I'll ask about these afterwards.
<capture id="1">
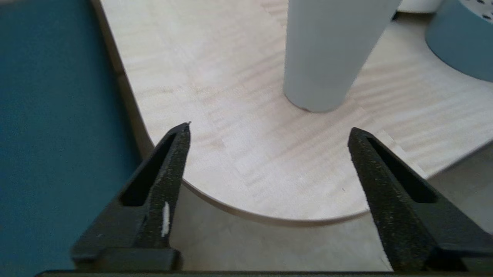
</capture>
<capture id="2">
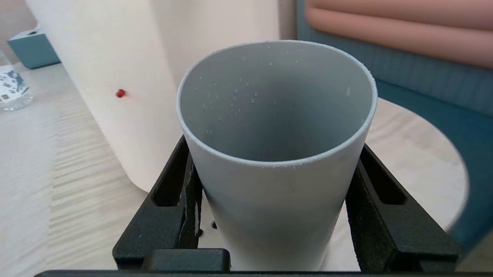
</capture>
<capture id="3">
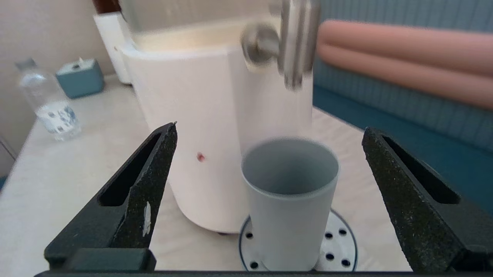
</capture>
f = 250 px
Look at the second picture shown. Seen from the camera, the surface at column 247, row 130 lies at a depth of 13.8 centimetres.
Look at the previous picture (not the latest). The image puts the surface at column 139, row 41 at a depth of 16.8 centimetres.
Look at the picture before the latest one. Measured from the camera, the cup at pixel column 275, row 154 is 15.2 centimetres away.
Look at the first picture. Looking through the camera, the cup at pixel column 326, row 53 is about 16.7 centimetres away.
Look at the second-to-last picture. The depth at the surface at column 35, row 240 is 25.7 centimetres.
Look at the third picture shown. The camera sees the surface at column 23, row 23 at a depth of 83.5 centimetres.
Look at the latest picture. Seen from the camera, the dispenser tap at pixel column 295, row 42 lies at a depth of 17.2 centimetres.
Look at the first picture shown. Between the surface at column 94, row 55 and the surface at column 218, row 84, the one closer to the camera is the surface at column 218, row 84.
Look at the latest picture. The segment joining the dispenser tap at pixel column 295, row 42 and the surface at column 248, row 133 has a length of 9.8 centimetres.
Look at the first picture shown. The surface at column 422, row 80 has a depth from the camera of 25.0 centimetres.
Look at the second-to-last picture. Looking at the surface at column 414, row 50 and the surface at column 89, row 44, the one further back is the surface at column 414, row 50.
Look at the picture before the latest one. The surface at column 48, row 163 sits 36.5 centimetres from the camera.
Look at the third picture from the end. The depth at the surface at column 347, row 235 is 88.4 centimetres.
